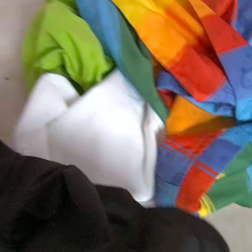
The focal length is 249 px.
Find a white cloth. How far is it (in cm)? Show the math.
Pixel: (95, 134)
Endpoints: (29, 94), (157, 148)
Size in pixels = √((157 - 29)² + (148 - 94)²) = 139 px
True size ≈ 13.9 cm
Depth = focal length · true size / size in pixels = 249 · 13.9 / 139 = 24.9 cm
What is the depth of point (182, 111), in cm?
28.0
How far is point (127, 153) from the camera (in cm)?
26.0
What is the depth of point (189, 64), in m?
0.282
